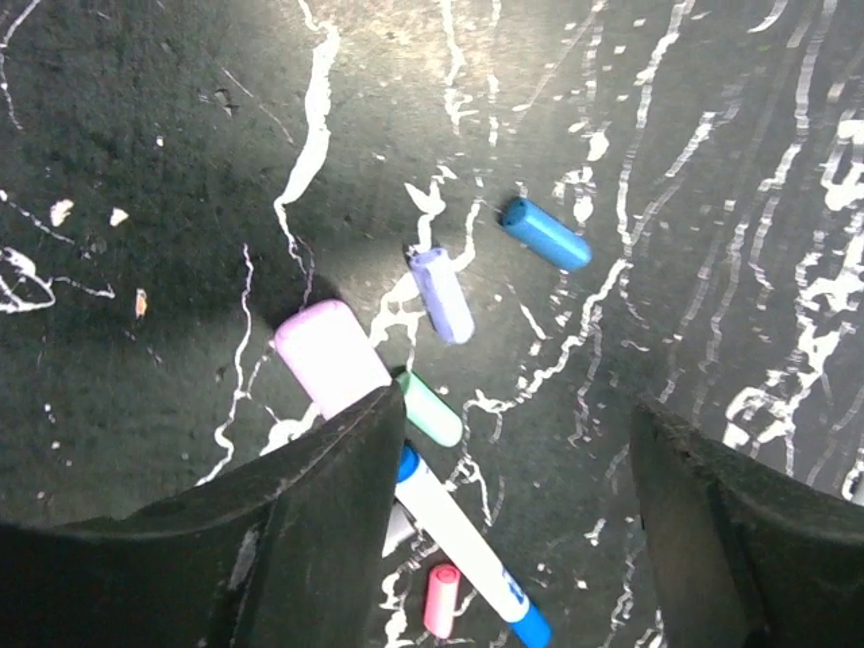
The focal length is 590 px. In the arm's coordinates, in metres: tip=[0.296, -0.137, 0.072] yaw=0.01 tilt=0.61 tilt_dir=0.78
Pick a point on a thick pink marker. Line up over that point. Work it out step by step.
Thick pink marker: at (323, 344)
Going straight down, the gripper lands at: (444, 321)
Offset right in the picture ≈ -0.040 m
Offset up in the picture ≈ 0.004 m
Picture right, in the arm's axes = (cos(yaw), sin(yaw)) = (cos(0.01), sin(0.01)) = (1.000, 0.010)
Picture up, in the arm's axes = (-sin(yaw), cos(yaw)) = (-0.010, 1.000)
Move = offset right × picture right + offset up × picture up = -0.040 × (1.000, 0.010) + 0.004 × (-0.010, 1.000) = (-0.040, 0.004) m
Target = tip + move = (0.296, -0.137) + (-0.040, 0.004) = (0.256, -0.133) m
Length of the move = √((-0.040)² + 0.004²) = 0.040 m
Lined up to begin with (within 0.02 m)? 0.040 ≥ 0.02, so no
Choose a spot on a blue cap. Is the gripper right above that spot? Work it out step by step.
Blue cap: at (533, 624)
Going straight down, the gripper lands at: (444, 321)
Offset right in the picture ≈ 0.030 m
Offset up in the picture ≈ -0.162 m
Picture right, in the arm's axes = (cos(yaw), sin(yaw)) = (cos(0.01), sin(0.01)) = (1.000, 0.010)
Picture up, in the arm's axes = (-sin(yaw), cos(yaw)) = (-0.010, 1.000)
Move = offset right × picture right + offset up × picture up = 0.030 × (1.000, 0.010) + (-0.162) × (-0.010, 1.000) = (0.032, -0.162) m
Target = tip + move = (0.296, -0.137) + (0.032, -0.162) = (0.328, -0.299) m
Length of the move = √(0.032² + (-0.162)²) = 0.165 m
Lined up (within 0.02 m)? 0.165 ≥ 0.02, so no
